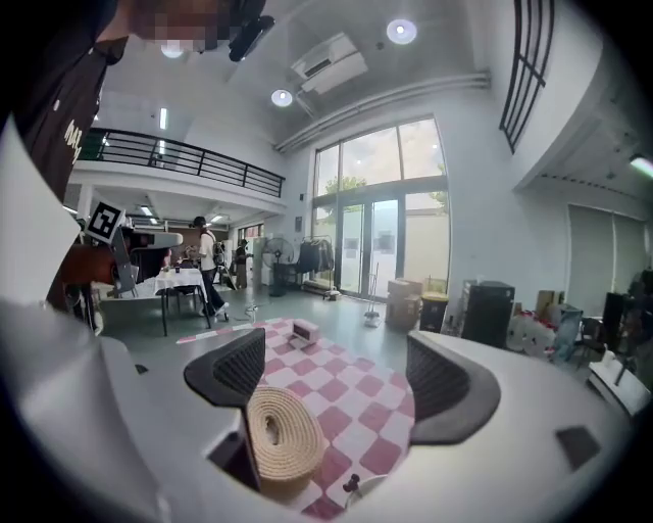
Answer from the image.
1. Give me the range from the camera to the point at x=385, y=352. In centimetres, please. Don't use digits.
One hundred fifty-five centimetres
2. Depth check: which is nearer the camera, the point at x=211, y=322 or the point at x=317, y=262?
The point at x=211, y=322
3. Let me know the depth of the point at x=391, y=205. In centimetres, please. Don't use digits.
Three hundred six centimetres
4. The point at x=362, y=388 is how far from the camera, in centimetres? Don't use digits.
Thirty-six centimetres
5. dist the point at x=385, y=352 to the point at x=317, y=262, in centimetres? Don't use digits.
Two hundred fifty-two centimetres
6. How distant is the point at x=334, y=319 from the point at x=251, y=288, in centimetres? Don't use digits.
Three hundred eight centimetres
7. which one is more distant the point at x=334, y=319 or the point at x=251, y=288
The point at x=251, y=288
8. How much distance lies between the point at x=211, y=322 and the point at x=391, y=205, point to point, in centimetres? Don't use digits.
Four hundred two centimetres
